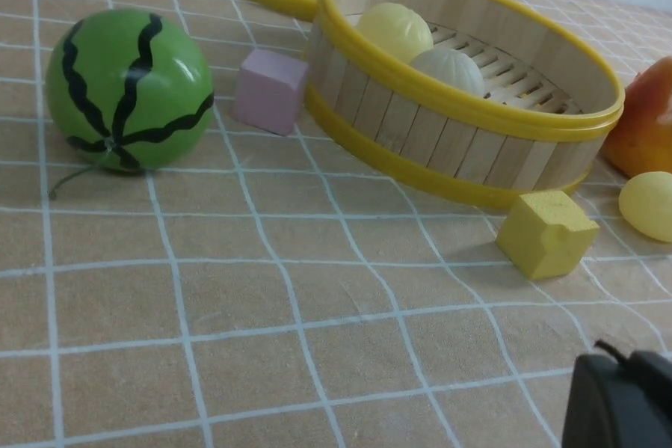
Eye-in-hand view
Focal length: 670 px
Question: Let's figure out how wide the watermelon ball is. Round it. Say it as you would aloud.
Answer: Seven centimetres.

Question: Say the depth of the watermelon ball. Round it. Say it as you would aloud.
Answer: Twenty-nine centimetres.

